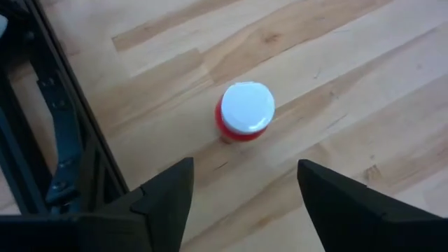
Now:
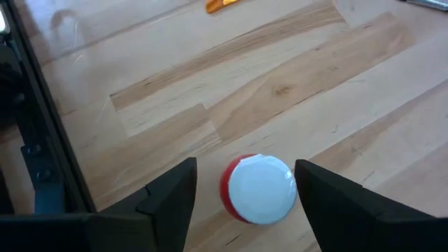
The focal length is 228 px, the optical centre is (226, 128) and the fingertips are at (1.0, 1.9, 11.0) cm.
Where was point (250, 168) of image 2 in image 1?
[241, 88]
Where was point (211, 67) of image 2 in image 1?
[205, 14]
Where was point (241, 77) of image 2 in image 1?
[233, 24]
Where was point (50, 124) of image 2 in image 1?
[59, 61]
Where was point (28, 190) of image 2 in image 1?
[45, 120]
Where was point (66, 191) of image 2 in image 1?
[80, 120]
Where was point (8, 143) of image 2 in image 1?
[23, 79]
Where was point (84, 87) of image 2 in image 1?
[86, 30]
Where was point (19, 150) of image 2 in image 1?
[36, 84]
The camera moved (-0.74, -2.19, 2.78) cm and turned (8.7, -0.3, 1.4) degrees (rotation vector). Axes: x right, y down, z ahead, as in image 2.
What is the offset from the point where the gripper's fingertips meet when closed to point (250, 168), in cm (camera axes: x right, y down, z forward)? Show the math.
In image 1: (241, 88)
Lens distortion: small
Corrected for the turn = (241, 88) rotated by (-8.7, 0.3, -1.4) degrees = (241, 123)
Parallax in y = 123 − 168 = -45 px
Pixels from centre = 123 − 128 = -5 px
Depth = (focal length × move down − pixels from centre × move ahead) / parallax = (228 × (-2.19) − (-5) × 2.78) / (-45) = (-499.32 − (-13.9)) / (-45) = -485.42 / (-45) = 10.8 cm
Right of the camera = (x − centre x) × depth / focal length = (250 − 226) × 10.8 / 228 = 1.1 cm
Down from the camera = (y − centre y) × depth / focal length = (168 − 128) × 10.8 / 228 = 1.9 cm
Offset = (right, down, depth) − fingertips = (1.1, 1.9, 10.8) − (1.0, 1.9, 11.0) = (0.1, 0.0, -0.2) cm
Between the fingers? yes
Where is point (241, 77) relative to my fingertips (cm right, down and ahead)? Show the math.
In image 1: (233, 24)
Lens distortion: small
Corrected for the turn = (233, 24) rotated by (-8.7, 0.3, -1.4) degrees = (232, 63)
Parallax in y = 63 − 77 = -14 px
Pixels from centre = 63 − 128 = -65 px
Depth = (focal length × move down − pixels from centre × move ahead) / parallax = (228 × (-2.19) − (-65) × 2.78) / (-14) = (-499.32 − (-180.7)) / (-14) = -318.62 / (-14) = 22.8 cm
Right of the camera = (x − centre x) × depth / focal length = (241 − 226) × 22.8 / 228 = 1.5 cm
Down from the camera = (y − centre y) × depth / focal length = (77 − 128) × 22.8 / 228 = -5.1 cm
Offset = (right, down, depth) − fingertips = (1.5, -5.1, 22.8) − (1.0, 1.9, 11.0) = (0.5, -7.0, 11.8) cm
Between the fingers? no
